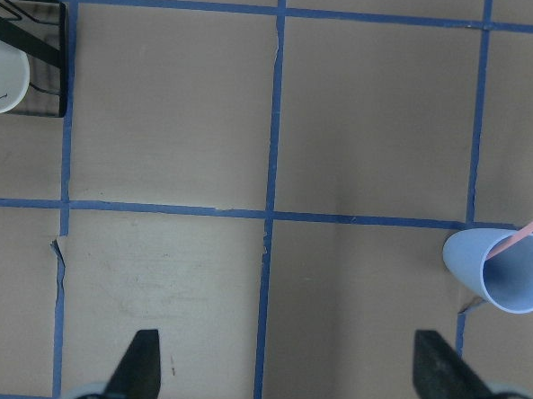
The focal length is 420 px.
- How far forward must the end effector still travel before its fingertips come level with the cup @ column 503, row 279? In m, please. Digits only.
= 0.30
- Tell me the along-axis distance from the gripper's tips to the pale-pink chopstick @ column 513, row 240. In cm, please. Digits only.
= 25
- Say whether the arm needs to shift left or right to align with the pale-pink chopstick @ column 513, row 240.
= right
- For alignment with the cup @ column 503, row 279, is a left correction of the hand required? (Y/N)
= N
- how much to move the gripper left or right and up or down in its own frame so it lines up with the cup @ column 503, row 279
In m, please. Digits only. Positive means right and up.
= (0.27, -0.08)
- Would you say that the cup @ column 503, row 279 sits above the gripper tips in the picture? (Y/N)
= Y
